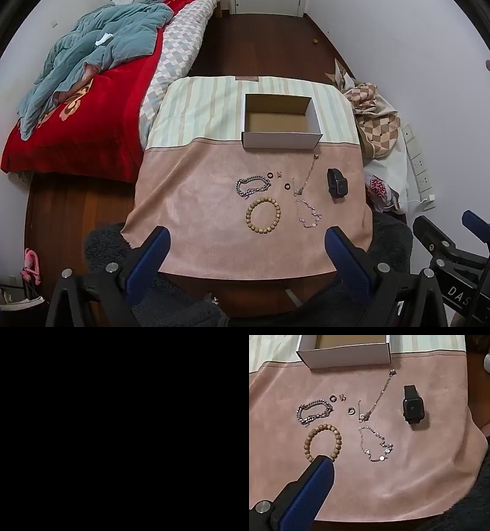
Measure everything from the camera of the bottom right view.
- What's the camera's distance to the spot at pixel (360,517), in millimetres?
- Looks like 386 mm.
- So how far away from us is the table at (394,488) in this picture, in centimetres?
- About 38.6 cm.
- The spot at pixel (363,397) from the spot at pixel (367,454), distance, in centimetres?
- Around 10.8 cm, point to point.
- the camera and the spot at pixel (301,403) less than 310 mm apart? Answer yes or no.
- No
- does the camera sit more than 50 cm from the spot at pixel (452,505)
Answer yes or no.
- No
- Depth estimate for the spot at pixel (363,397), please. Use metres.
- Close to 0.436 m.
